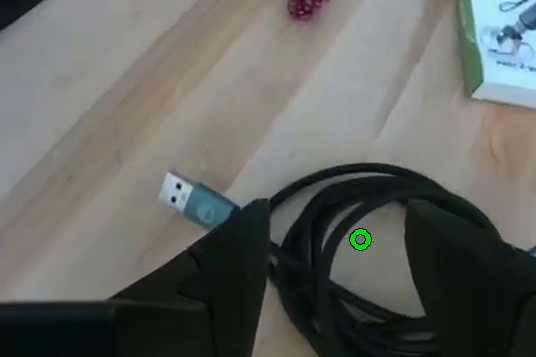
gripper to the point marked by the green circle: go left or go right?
Right
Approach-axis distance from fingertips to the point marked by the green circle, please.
5.3 centimetres
